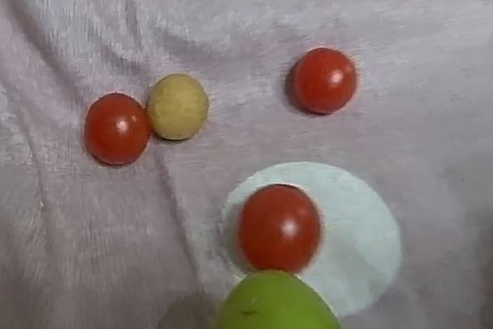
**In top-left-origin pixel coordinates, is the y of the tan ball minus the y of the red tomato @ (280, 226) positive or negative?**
negative

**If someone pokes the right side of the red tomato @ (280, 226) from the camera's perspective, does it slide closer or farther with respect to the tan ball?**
closer

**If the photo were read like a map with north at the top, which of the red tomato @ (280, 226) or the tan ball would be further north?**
the tan ball

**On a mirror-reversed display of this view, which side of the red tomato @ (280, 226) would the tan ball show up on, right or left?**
right

